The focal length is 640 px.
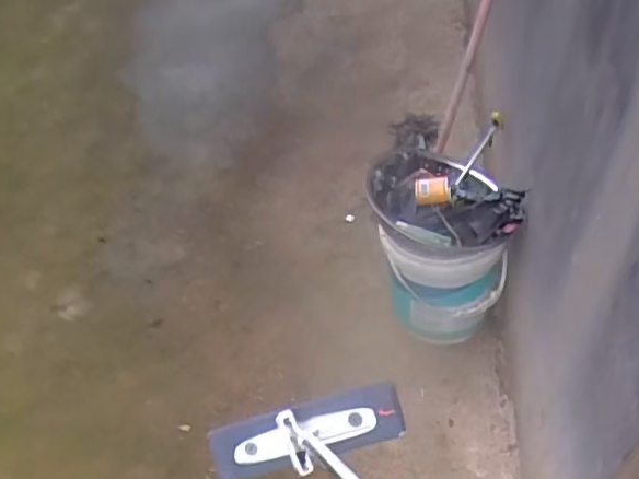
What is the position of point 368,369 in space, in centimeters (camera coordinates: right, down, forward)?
(13.3, 35.6, 174.3)

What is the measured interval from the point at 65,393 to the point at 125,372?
16.9 centimetres

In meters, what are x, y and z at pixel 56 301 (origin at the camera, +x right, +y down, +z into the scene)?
(-0.809, 0.190, 1.947)

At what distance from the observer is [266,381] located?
176.9cm

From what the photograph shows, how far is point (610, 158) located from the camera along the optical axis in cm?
98.1

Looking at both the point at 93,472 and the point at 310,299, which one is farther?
the point at 310,299

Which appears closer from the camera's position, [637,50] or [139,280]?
[637,50]

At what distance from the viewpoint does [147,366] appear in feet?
5.897

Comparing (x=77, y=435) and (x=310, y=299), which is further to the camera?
(x=310, y=299)

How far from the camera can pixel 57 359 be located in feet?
5.985

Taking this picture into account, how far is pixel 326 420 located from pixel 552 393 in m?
0.459

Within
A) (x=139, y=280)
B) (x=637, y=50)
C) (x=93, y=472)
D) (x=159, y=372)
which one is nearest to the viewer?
(x=637, y=50)

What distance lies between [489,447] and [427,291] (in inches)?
16.19

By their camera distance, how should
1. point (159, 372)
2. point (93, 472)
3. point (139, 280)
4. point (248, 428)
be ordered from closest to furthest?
1. point (248, 428)
2. point (93, 472)
3. point (159, 372)
4. point (139, 280)

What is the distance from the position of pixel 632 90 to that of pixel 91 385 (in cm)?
151.0

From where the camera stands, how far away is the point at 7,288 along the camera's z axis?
73.44 inches

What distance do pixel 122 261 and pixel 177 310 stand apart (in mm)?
275

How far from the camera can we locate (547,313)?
1237 mm

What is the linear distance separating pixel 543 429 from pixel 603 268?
0.493 m

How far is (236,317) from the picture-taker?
187.9 centimetres

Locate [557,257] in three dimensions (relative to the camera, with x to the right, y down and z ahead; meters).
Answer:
(0.440, 0.033, 1.178)

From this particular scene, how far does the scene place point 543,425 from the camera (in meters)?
1.281

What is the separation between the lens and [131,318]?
189.7 centimetres
